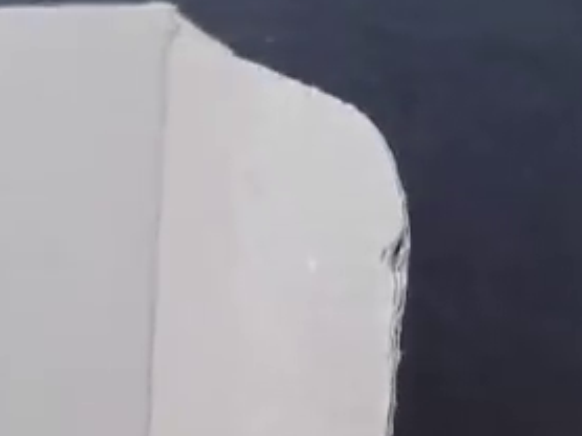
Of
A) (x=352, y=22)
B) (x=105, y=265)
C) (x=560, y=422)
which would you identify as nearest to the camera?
(x=105, y=265)

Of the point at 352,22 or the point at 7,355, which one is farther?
the point at 352,22

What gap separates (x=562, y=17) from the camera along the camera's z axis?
33.6cm

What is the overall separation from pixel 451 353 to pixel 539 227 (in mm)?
44

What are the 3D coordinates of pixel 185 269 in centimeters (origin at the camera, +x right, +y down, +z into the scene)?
(-1.9, 0.9, 20.6)

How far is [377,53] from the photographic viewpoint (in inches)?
13.37

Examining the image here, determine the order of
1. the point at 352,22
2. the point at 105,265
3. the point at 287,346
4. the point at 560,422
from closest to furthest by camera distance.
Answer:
the point at 287,346 → the point at 105,265 → the point at 560,422 → the point at 352,22

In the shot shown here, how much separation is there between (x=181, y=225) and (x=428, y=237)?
125 millimetres

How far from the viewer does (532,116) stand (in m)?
0.328

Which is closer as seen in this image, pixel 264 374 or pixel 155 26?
pixel 264 374

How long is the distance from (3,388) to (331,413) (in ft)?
0.309

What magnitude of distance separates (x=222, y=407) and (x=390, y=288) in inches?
2.02

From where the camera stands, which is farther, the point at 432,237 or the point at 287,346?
the point at 432,237

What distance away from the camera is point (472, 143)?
1.074 ft

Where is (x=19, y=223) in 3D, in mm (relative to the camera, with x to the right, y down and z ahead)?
(-54, 1, 226)

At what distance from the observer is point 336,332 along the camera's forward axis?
0.153m

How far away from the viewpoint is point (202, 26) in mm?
350

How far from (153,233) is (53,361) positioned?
0.032m

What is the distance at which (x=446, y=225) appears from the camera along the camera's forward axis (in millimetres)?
321

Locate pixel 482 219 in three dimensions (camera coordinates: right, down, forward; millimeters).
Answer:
(54, 0, 320)

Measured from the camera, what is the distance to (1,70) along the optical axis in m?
0.230

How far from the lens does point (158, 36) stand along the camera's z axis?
0.741 ft

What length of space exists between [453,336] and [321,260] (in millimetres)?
161
